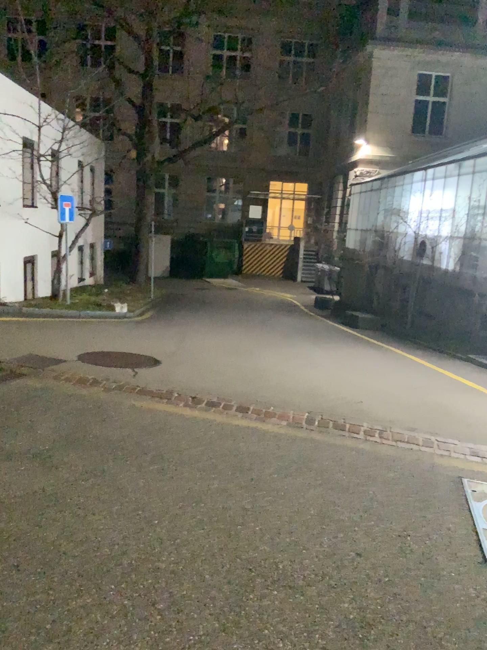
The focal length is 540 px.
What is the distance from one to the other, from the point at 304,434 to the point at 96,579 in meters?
2.44

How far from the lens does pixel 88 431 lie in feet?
13.6

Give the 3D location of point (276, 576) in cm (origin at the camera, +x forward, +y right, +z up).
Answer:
(266, 17, -127)

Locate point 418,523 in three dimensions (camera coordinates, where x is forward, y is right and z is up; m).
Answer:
(3.30, 1.07, -1.25)

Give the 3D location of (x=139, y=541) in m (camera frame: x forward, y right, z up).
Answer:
(2.83, -0.54, -1.17)

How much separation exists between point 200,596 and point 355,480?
1686 millimetres

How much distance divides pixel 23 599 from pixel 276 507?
154 cm

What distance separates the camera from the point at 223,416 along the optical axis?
4797mm

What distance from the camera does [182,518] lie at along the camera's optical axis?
122 inches

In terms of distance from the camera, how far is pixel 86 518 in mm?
2980

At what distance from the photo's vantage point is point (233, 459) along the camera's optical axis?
397 centimetres

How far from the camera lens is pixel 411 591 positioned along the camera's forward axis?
8.66ft

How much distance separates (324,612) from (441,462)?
2.19 m

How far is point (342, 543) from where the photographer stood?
3006mm

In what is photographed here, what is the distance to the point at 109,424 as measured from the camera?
14.3ft

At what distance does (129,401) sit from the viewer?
4.91 meters
